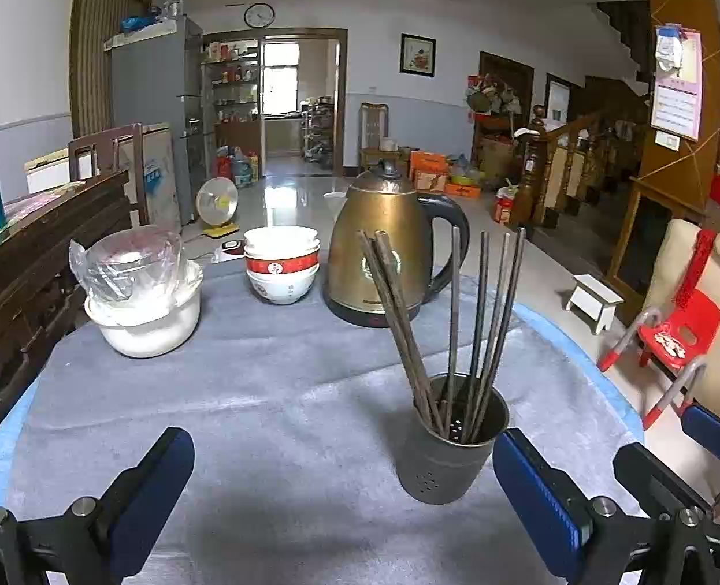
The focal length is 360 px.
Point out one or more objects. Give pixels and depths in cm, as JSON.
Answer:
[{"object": "grey cloth", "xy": [283, 382], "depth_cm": 42.1}, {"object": "black handle", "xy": [459, 219], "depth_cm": 52.1}]

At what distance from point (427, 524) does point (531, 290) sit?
6.813ft

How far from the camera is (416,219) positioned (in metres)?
0.499

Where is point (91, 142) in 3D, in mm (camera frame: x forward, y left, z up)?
(1134, 1159, 709)

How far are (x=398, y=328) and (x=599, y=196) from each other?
3.621 metres

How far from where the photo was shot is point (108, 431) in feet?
1.031

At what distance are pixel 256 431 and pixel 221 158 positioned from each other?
13.246ft

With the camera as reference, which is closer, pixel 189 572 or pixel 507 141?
pixel 189 572

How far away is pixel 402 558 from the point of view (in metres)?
0.238

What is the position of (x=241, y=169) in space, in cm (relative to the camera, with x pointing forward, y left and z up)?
(383.6, 135.7, 147.1)

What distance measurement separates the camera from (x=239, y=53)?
3.631m

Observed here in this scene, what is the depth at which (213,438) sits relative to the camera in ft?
1.095

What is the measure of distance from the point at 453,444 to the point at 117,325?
40.8cm

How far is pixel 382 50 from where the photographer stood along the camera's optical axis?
3.857 m

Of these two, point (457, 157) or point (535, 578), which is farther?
point (457, 157)

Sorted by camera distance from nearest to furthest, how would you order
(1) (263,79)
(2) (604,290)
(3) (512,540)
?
(3) (512,540)
(2) (604,290)
(1) (263,79)

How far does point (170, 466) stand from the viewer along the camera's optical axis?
7.8 cm

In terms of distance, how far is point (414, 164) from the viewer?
13.443 feet
